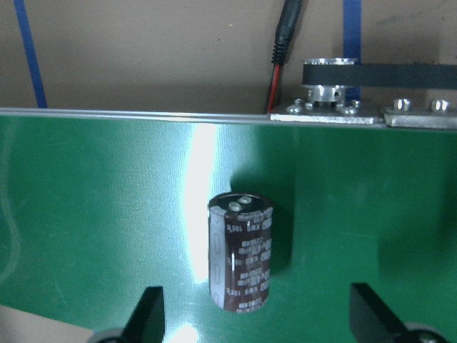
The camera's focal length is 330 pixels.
[request] Quick sanity check: is the capacitor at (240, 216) closer than 2 centimetres to the end effector tips? Write 1 for yes and 0 for no.
[reply] 0
